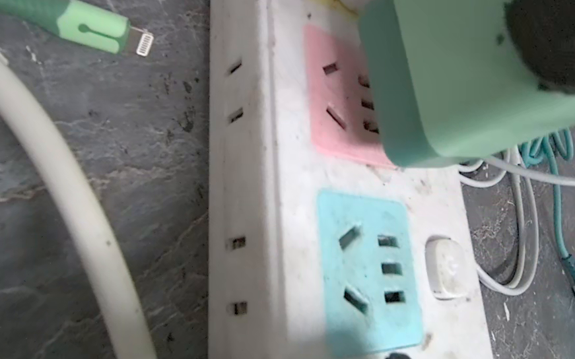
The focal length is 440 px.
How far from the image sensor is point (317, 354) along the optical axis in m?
0.092

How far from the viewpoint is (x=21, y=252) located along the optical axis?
0.090m

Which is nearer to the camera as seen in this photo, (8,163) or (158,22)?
(8,163)

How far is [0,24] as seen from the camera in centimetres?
9.7

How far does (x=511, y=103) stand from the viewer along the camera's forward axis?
79 mm

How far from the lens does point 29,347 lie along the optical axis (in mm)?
88

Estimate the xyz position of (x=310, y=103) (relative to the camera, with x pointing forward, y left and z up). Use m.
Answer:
(0.107, -0.006, 0.018)

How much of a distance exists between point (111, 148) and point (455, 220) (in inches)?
3.89

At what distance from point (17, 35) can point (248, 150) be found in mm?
56

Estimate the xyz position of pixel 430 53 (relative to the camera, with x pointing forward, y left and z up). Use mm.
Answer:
(91, -30, 25)

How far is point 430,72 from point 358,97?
0.097 ft

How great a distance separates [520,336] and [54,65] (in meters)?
0.208

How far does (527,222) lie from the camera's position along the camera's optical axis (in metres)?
0.237

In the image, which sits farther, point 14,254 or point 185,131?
point 185,131

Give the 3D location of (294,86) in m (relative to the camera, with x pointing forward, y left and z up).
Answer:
(0.105, -0.002, 0.021)

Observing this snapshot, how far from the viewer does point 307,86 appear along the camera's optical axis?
108 millimetres

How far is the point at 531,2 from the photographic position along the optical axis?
0.227ft

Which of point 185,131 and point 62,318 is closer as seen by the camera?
point 62,318

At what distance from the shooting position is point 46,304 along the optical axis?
0.299 feet

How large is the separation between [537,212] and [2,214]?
0.253m

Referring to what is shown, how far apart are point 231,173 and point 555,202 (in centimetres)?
22.0
